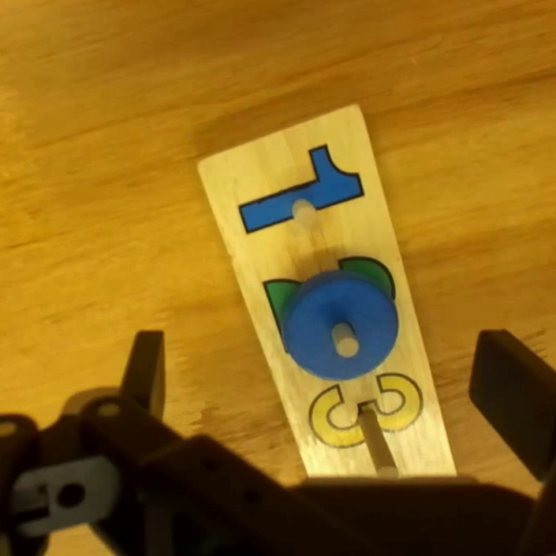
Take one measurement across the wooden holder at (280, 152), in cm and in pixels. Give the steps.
Real span ≈ 5.5 cm
Edge pixels: (259, 340), (410, 288)
Apparent span = √((410 − 259)² + (340 − 288)²) = 160 px
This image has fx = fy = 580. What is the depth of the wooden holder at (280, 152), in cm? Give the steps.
Depth = focal length × real span / apparent span = 580 × 5.5 / 160 = 19.9 cm
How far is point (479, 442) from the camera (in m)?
0.223
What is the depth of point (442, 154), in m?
0.187
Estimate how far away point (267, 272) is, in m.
0.196
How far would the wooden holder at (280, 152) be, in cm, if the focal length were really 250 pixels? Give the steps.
Depth = focal length × real span / apparent span = 250 × 5.5 / 160 = 8.6 cm
